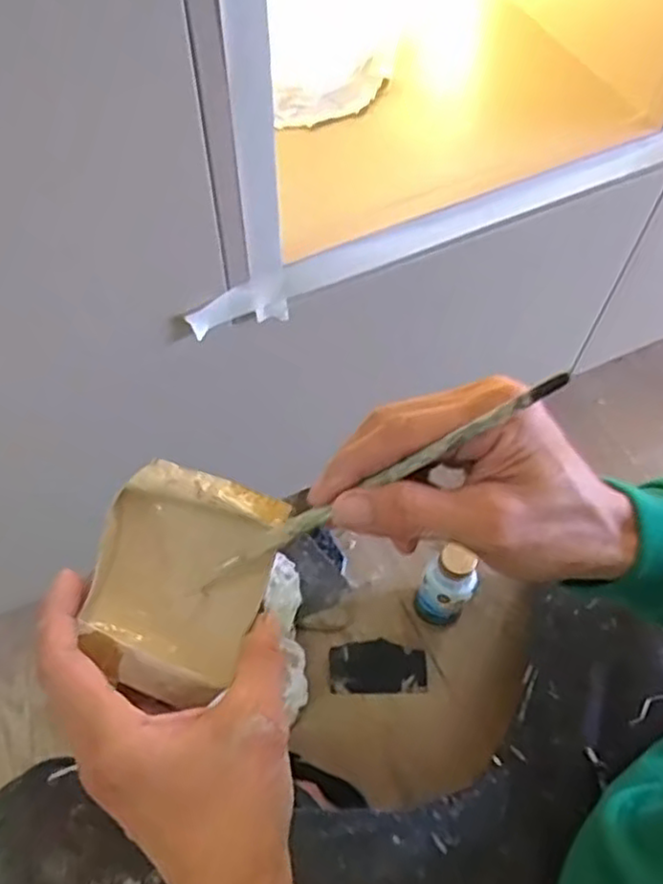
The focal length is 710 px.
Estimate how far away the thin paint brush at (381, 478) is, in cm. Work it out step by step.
Opposite edges: (203, 586), (570, 375)
Physical size across the view ≈ 17.6 cm
Apparent size = √((570 − 203)² + (586 − 375)²) = 423 px
Depth = focal length × physical size / apparent size = 710 × 17.6 / 423 = 29.5 cm
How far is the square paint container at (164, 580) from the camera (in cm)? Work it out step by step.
Opposite edges: (216, 476), (143, 695)
Physical size across the view ≈ 10.9 cm
Apparent size = √((216 − 143)² + (695 − 476)²) = 231 px
Depth = focal length × physical size / apparent size = 710 × 10.9 / 231 = 33.5 cm
